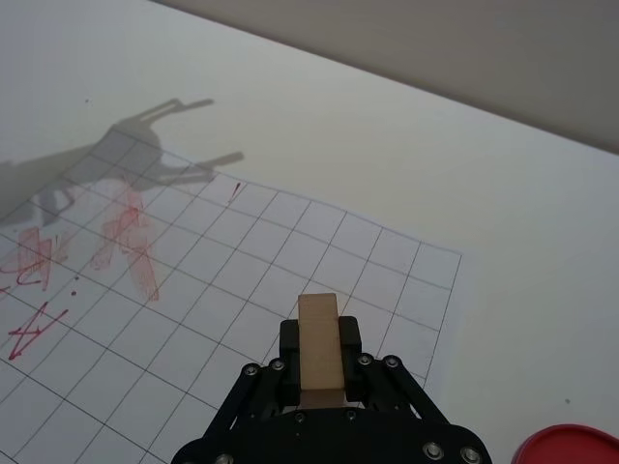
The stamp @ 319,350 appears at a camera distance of 0.15 metres.
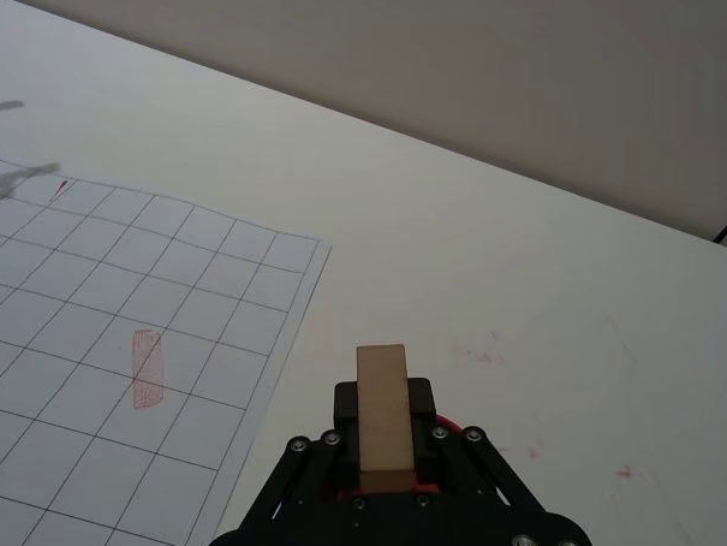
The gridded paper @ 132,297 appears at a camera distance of 0.25 metres.
